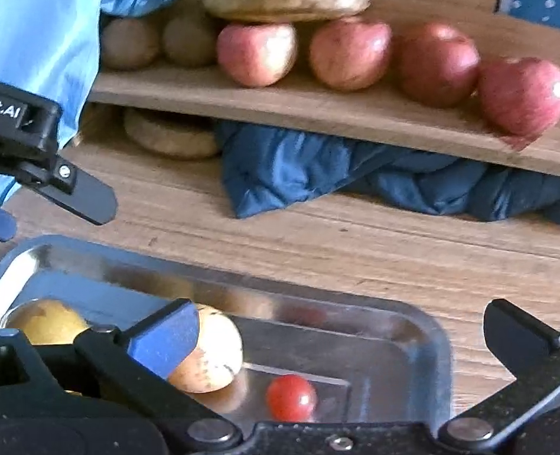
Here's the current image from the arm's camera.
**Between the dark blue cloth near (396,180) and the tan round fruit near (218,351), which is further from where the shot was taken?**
The dark blue cloth, it's more distant.

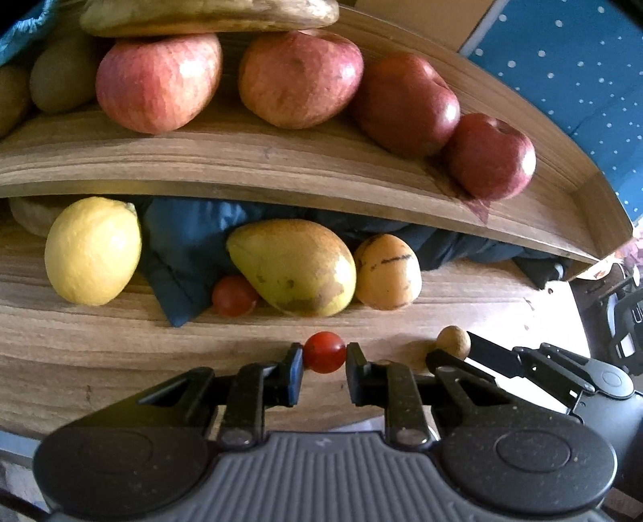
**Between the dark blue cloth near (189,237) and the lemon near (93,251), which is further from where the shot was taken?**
The dark blue cloth, it's more distant.

